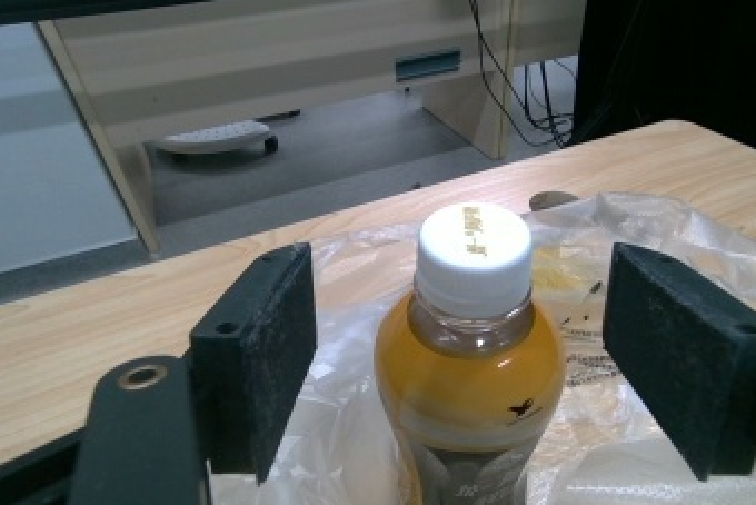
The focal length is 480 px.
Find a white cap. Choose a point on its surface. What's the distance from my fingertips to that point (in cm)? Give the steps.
Where the fingertips would meet: pixel (450, 281), depth ~ 11.4 cm
White cap: pixel (472, 263), depth ~ 11.6 cm
Forward = object depth - fingertip depth = 11.6 - 11.4 = 0.2 cm
Right of the fingertips ~ 0.5 cm
Down from the fingertips ~ -0.4 cm
Straight-line distance = sqrt(forward**2 + right**2 + down**2) = sqrt(0.2**2 + 0.5**2 + (-0.4)**2) = 0.7 cm
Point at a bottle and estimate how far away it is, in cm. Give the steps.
Pixel: (470, 350)
Edges: (374, 359), (561, 359)
Size in the image = 561 - 374 = 187 px
True size ~ 5.5 cm
Depth = focal length * true size / size in the image = 480 * 5.5 / 187 = 14.1 cm
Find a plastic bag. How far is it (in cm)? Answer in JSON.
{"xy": [603, 486], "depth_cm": 13.6}
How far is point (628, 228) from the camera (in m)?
0.270
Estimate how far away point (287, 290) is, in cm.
8.6
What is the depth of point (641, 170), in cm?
47.9
